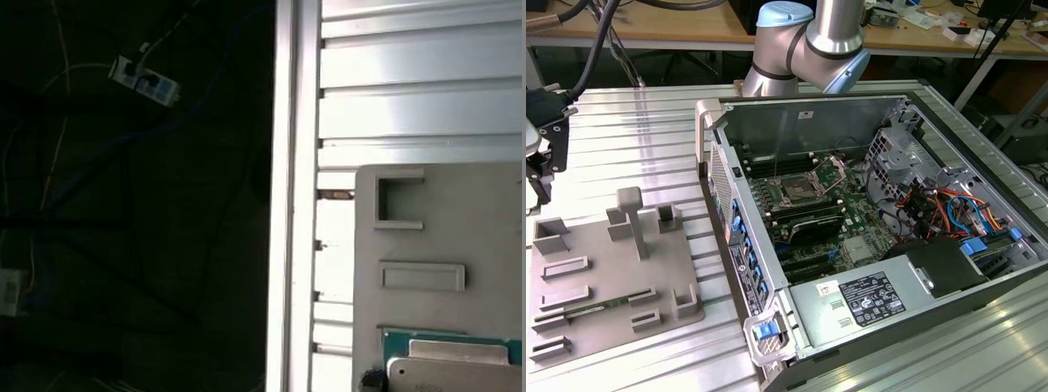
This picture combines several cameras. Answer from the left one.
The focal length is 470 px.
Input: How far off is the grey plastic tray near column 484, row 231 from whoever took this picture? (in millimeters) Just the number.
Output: 315
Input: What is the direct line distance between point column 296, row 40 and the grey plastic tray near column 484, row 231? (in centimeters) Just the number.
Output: 19.7
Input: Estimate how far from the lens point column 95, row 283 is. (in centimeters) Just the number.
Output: 125.6
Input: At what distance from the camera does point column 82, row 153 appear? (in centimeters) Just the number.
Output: 129.7
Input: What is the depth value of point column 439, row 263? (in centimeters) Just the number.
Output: 32.0
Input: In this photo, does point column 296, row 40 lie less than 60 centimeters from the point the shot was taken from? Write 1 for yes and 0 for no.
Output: 1
